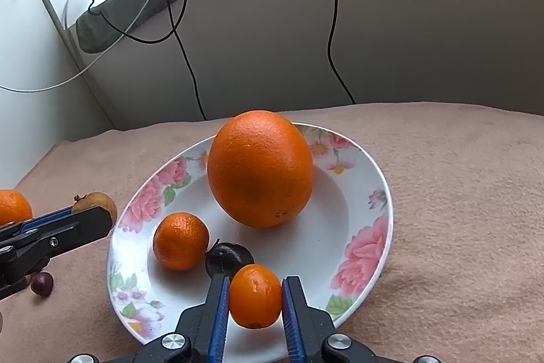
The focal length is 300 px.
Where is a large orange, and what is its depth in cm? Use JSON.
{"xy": [259, 165], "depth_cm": 15.6}
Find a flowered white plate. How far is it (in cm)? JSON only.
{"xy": [335, 245], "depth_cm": 16.0}
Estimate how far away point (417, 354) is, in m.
0.12
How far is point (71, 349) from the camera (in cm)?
17.2
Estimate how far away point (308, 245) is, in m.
0.18
